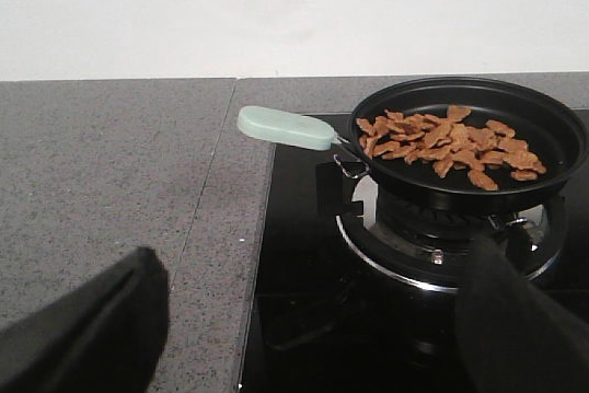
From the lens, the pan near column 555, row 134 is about 40.6 cm away.
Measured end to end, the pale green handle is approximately 6.6 cm.
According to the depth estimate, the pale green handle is 34.0 cm from the camera.
